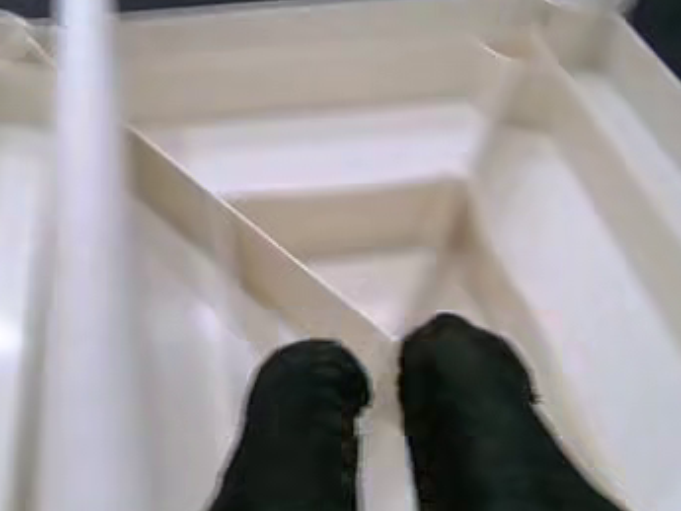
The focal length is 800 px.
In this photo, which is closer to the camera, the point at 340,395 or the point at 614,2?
the point at 340,395

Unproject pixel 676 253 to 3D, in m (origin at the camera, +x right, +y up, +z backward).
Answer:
(0.127, 0.000, -0.305)

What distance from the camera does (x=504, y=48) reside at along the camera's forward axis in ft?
1.37

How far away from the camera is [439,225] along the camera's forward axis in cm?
31.4

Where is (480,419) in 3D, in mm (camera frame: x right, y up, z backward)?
(13, -16, -74)

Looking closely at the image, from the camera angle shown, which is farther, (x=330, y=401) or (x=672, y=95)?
(x=672, y=95)

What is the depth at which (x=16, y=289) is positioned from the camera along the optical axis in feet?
0.97

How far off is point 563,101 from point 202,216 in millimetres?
183

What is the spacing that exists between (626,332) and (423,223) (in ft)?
0.29

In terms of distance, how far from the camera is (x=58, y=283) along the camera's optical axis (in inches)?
9.68

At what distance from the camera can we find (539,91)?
0.39m

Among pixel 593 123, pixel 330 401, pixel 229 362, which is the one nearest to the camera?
pixel 330 401

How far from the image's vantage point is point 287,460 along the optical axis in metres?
0.07

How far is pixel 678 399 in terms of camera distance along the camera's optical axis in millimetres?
275

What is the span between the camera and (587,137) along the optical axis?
14.41 inches

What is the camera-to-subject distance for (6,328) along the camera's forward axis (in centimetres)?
28.0

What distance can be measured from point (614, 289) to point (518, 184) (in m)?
0.07

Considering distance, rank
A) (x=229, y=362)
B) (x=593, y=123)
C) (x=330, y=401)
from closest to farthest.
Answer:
(x=330, y=401), (x=229, y=362), (x=593, y=123)

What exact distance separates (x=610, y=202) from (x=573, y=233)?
2.1 centimetres

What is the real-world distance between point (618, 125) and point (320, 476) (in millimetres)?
355

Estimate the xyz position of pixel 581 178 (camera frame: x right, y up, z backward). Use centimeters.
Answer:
(10.7, 3.3, -36.1)

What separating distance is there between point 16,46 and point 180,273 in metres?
0.20
